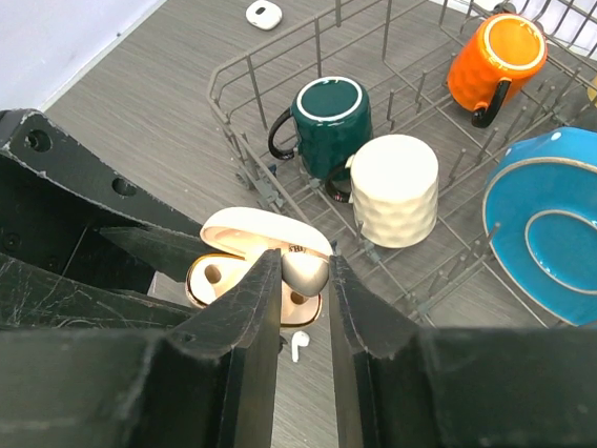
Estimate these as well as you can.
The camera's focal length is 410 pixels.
Operator: Determine whether the surface at (86,300) is located at a distance greater than 20 centimetres from the camera. Reply YES or NO.
Robot: NO.
Operator: Compute the norm of the vector from the surface at (327,202) to the surface at (393,196). [centimeters] Just the number.
Robot: 11.4
Operator: Need to know the nearer one: the surface at (393,196) or the surface at (317,309).
Robot: surface at (317,309)
Operator: depth from camera for the surface at (295,60)
[centimeters] Just the number.
Robot: 61.2
Operator: Where along the depth axis is the surface at (31,76), counting from the camera in centimeters? Just the number.
Robot: 63.4
Operator: Does the surface at (229,107) lie farther from the camera than the surface at (327,202)? Reply YES or NO.
Robot: YES.
